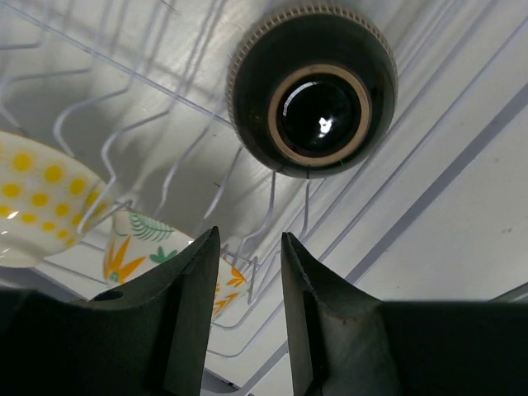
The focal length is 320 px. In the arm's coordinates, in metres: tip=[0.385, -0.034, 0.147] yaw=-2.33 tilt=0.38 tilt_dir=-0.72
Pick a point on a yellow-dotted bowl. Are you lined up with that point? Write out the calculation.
Yellow-dotted bowl: pixel (48, 190)
Where the gripper would land: (260, 142)
Error right in the image ≈ -0.127 m
Error up in the image ≈ -0.002 m
Image right, in the arm's axes = (cos(yaw), sin(yaw)) = (cos(-2.33), sin(-2.33)) = (-0.688, -0.725)
Image up, in the arm's axes = (-sin(yaw), cos(yaw)) = (0.725, -0.688)
Move = error right × image right + error up × image up = -0.127 × (-0.688, -0.725) + (-0.002) × (0.725, -0.688) = (0.086, 0.093) m
Goal = tip + move = (0.385, -0.034) + (0.086, 0.093) = (0.471, 0.059) m
Distance to move = √(0.086² + 0.093²) = 0.127 m
Lined up (within 0.02 m)? 0.127 ≥ 0.02, so no
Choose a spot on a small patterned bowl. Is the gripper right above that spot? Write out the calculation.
Small patterned bowl: pixel (142, 242)
Where the gripper would land: (260, 142)
Error right in the image ≈ -0.074 m
Error up in the image ≈ -0.038 m
Image right, in the arm's axes = (cos(yaw), sin(yaw)) = (cos(-2.33), sin(-2.33)) = (-0.688, -0.725)
Image up, in the arm's axes = (-sin(yaw), cos(yaw)) = (0.725, -0.688)
Move = error right × image right + error up × image up = -0.074 × (-0.688, -0.725) + (-0.038) × (0.725, -0.688) = (0.023, 0.080) m
Goal = tip + move = (0.385, -0.034) + (0.023, 0.080) = (0.408, 0.046) m
Distance to move = √(0.023² + 0.080²) = 0.083 m
Lined up (within 0.02 m)? 0.083 ≥ 0.02, so no
